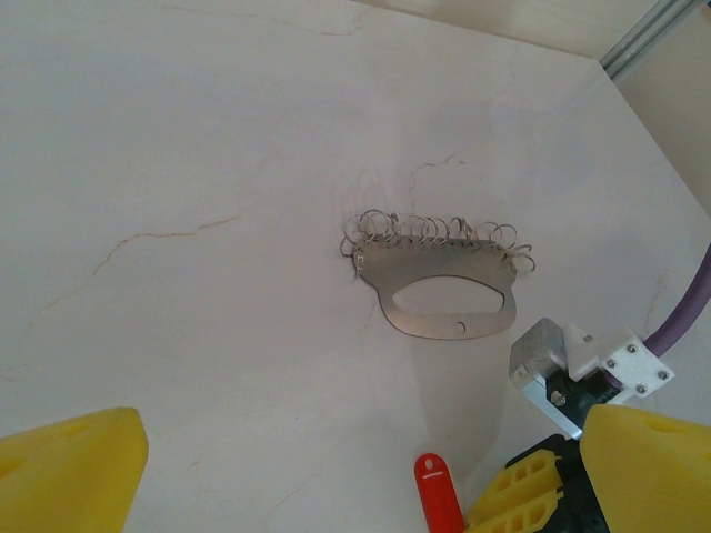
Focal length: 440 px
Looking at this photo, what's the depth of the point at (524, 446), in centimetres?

Roughly 29.1 cm.

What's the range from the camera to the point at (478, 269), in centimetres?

Roughly 35.3 cm.

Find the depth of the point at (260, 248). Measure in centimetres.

Roughly 28.3 cm.

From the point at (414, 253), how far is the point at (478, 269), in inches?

Roughly 2.3 in.

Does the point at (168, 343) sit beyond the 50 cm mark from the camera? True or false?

False.

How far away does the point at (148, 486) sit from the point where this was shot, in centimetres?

Roughly 19.9 cm.

